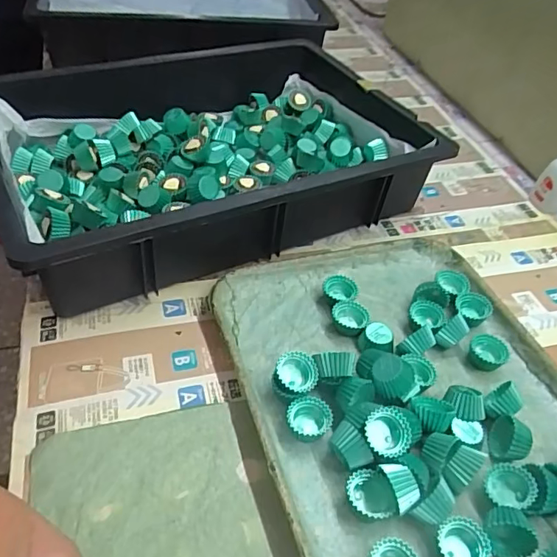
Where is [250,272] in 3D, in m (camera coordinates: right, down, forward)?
(-0.027, -0.006, 0.477)

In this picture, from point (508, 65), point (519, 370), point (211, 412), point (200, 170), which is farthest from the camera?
point (508, 65)

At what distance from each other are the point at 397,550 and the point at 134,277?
0.29 meters

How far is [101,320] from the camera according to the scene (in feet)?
1.45

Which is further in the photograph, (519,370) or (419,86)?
(419,86)

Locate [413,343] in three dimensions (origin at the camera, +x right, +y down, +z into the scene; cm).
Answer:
(11.2, 5.4, 42.4)

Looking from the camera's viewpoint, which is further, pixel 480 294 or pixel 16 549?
pixel 480 294

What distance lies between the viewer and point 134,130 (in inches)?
23.53

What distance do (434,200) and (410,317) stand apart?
22.5 centimetres

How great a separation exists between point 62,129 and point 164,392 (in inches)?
14.67

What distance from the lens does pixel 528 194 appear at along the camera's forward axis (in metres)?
0.66

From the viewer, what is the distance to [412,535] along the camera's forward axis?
13.04 inches

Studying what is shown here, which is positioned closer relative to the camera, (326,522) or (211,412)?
(326,522)

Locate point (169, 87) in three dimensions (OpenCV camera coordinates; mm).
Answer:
(-141, -246, 657)

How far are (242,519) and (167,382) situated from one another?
0.12 metres

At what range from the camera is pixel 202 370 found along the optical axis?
1.363 ft

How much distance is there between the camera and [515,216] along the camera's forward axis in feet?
2.05

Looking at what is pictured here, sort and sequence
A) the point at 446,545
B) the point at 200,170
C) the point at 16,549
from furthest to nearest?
the point at 200,170
the point at 446,545
the point at 16,549

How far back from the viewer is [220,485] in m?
0.35

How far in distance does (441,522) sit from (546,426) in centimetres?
13.7

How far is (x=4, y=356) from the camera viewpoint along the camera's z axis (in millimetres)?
1303

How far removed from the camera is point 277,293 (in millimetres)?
481

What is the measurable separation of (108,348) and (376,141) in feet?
1.30
